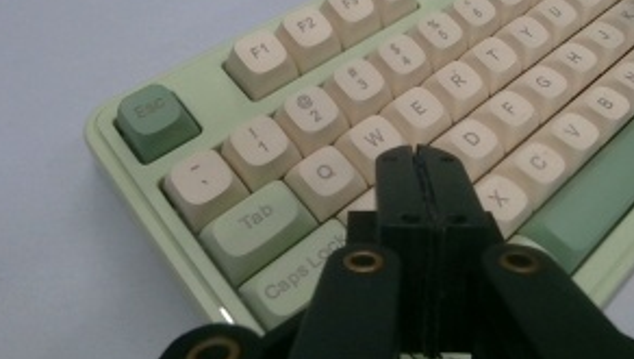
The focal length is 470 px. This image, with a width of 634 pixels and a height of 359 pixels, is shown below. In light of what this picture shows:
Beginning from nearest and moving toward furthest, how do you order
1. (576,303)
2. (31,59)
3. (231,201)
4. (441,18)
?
(576,303), (231,201), (441,18), (31,59)

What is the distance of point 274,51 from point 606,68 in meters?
0.12

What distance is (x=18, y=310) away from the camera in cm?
15.1

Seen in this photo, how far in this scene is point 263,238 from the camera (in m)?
0.13

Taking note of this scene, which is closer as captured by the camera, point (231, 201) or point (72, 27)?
point (231, 201)

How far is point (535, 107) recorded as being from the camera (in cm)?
15.0

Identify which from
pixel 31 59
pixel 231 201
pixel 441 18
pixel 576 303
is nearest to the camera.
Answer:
pixel 576 303

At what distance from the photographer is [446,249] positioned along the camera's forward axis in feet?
0.23

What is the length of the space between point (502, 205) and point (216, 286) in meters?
0.08

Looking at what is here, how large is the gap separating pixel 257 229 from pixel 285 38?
0.221 feet

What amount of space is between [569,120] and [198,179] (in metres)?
0.12

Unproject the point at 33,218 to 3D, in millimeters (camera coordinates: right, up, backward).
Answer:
(-93, -13, -167)

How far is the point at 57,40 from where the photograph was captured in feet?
0.69

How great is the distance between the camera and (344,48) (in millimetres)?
166

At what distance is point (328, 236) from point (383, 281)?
0.06 m

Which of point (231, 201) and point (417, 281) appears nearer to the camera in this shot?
point (417, 281)

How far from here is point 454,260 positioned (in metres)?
0.07

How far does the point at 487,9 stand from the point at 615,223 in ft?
0.29

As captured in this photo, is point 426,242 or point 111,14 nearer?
point 426,242

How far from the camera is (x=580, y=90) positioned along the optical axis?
158 mm

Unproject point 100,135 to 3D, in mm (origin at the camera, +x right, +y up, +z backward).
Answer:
(-64, 13, -147)

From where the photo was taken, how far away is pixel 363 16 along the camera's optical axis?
16.2cm

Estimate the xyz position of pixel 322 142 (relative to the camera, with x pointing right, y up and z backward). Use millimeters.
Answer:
(2, 11, -144)
